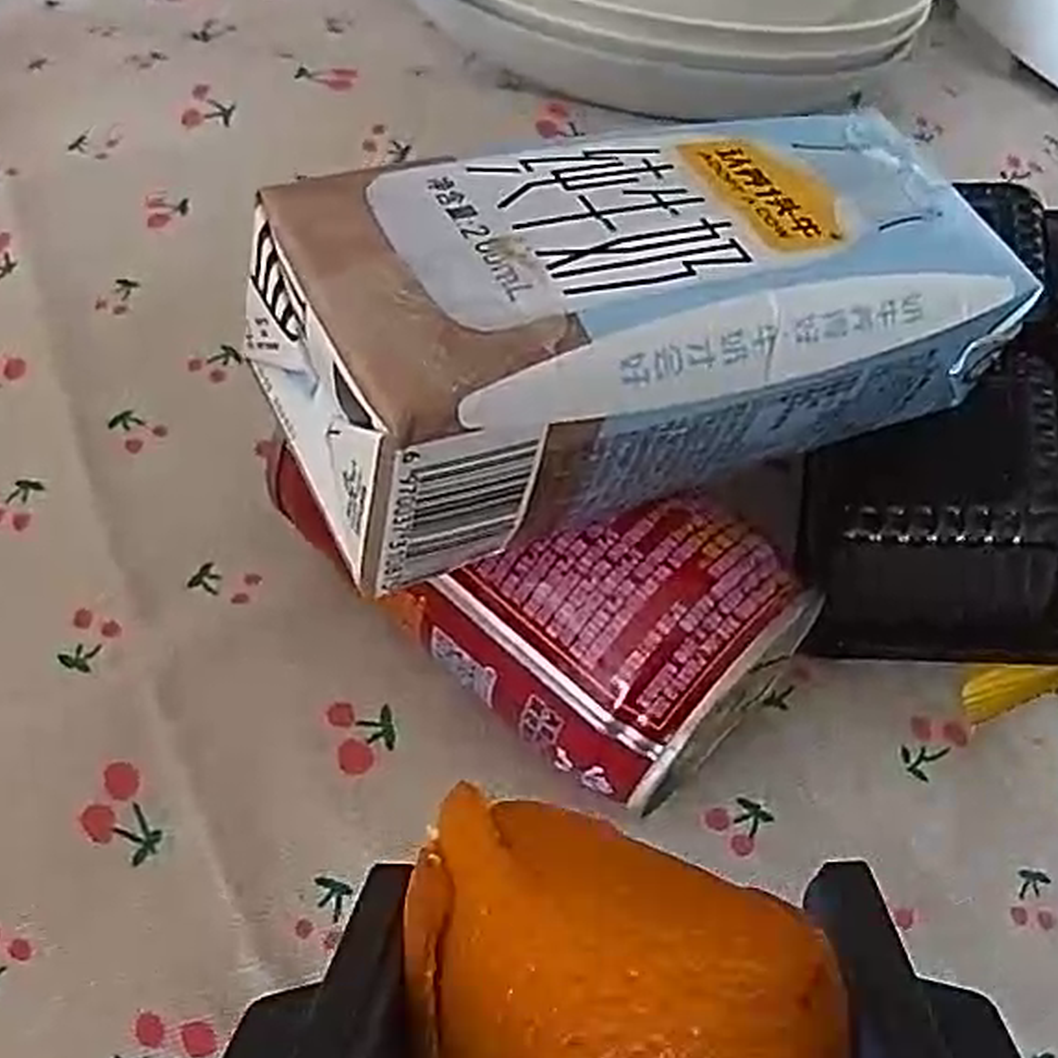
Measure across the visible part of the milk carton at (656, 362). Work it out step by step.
Physical size ≈ 5.4 cm
Opposite edges: (582, 138), (698, 485)
Size in pixels = √((698 - 582)² + (485 - 138)²) = 366 px
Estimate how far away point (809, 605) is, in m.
0.176
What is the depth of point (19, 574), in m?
0.194
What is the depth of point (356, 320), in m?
0.128
